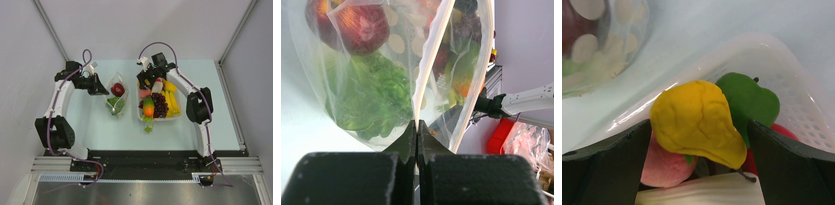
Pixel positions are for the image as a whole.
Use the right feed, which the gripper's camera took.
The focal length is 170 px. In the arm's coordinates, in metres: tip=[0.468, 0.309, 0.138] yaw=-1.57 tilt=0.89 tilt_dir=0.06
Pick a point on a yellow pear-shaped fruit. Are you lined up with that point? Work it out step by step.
Yellow pear-shaped fruit: at (696, 121)
Spot straight below the gripper: (698, 121)
Error right in the image ≈ 0.001 m
Error up in the image ≈ 0.003 m
Image right, in the arm's axes = (cos(yaw), sin(yaw)) = (cos(-1.57), sin(-1.57)) = (0.001, -1.000)
Image up, in the arm's axes = (-sin(yaw), cos(yaw)) = (1.000, 0.001)
Move = error right * image right + error up * image up = 0.001 * (0.001, -1.000) + 0.003 * (1.000, 0.001) = (0.003, -0.001) m
Goal = tip + move = (0.468, 0.309) + (0.003, -0.001) = (0.471, 0.308) m
Length of the move = sqrt(0.003^2 + (-0.001)^2) = 0.003 m
Lined up (within 0.02 m)? 0.003 < 0.02, so yes
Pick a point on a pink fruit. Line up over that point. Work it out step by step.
Pink fruit: at (668, 166)
Spot straight below the gripper: (698, 121)
Error right in the image ≈ -0.028 m
Error up in the image ≈ -0.042 m
Image right, in the arm's axes = (cos(yaw), sin(yaw)) = (cos(-1.57), sin(-1.57)) = (0.001, -1.000)
Image up, in the arm's axes = (-sin(yaw), cos(yaw)) = (1.000, 0.001)
Move = error right * image right + error up * image up = -0.028 * (0.001, -1.000) + (-0.042) * (1.000, 0.001) = (-0.042, 0.028) m
Goal = tip + move = (0.468, 0.309) + (-0.042, 0.028) = (0.426, 0.337) m
Length of the move = sqrt((-0.042)^2 + 0.028^2) = 0.050 m
Lined up to begin with (within 0.02 m)? 0.050 >= 0.02, so no
